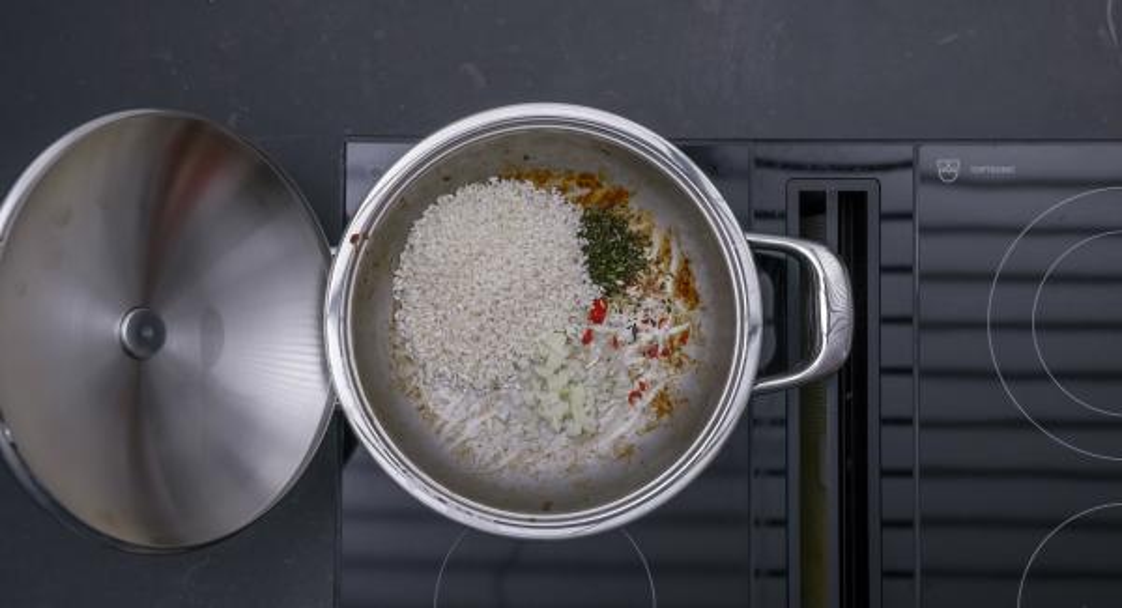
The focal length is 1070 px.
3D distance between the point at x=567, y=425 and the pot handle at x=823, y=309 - 17.4 centimetres
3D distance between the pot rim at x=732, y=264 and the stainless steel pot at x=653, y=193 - 8.6 centimetres
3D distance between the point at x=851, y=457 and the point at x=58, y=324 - 49.8 centimetres
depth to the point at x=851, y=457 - 69.4 centimetres
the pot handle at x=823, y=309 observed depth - 62.8 centimetres
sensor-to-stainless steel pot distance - 68.7 centimetres
